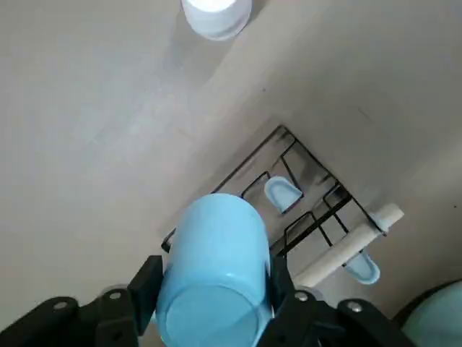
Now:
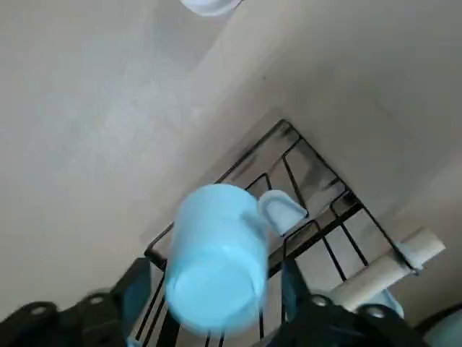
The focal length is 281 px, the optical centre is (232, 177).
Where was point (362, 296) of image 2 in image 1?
[345, 255]
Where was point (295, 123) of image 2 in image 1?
[291, 127]
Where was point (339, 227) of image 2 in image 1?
[332, 216]
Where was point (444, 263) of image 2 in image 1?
[425, 248]
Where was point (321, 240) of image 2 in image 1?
[317, 228]
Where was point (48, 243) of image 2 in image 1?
[75, 239]
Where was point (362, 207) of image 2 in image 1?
[351, 198]
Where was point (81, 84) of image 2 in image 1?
[108, 98]
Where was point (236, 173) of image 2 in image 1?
[241, 172]
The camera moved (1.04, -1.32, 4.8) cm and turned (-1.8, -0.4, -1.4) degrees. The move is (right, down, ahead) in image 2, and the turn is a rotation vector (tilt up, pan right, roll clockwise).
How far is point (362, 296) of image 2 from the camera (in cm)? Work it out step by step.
Same point in image 1: (345, 255)
Lens distortion: small
With the camera's turn undone = (345, 255) rotated by (1.8, 0.4, 1.4) degrees = (345, 249)
Parallax in y = 249 − 296 = -47 px
Pixels from centre = 249 − 177 = 72 px
Depth = (focal length × move down − pixels from centre × move ahead) ÷ parallax = (281 × (-1.32) − 72 × 4.8) ÷ (-47) = (-370.92 − 345.6) ÷ (-47) = -716.52 ÷ (-47) = 15.2 cm
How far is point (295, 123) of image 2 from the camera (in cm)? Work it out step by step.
Same point in image 1: (291, 127)
Lens distortion: small
With the camera's turn undone = (291, 127) rotated by (1.8, 0.4, 1.4) degrees = (295, 119)
Parallax in y = 119 − 123 = -4 px, too small to triangulate
Depth by eye ≈ 29.4 cm
